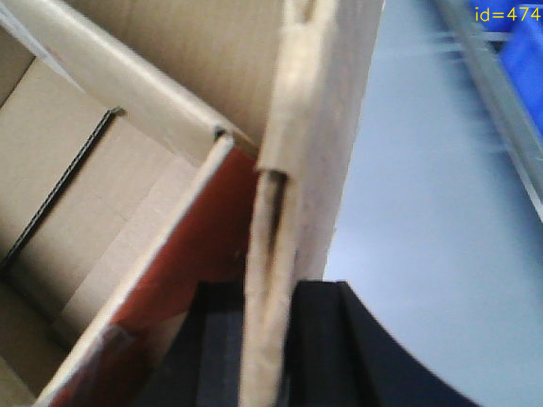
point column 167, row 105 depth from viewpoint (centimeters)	13.4
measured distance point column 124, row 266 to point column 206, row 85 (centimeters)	12.0
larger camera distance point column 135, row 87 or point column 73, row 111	point column 73, row 111
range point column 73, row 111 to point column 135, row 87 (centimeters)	19.0
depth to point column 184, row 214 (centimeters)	10.8
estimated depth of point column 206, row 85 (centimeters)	27.9
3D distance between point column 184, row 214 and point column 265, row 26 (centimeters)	19.6
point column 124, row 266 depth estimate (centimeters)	28.4
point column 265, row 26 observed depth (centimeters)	27.2
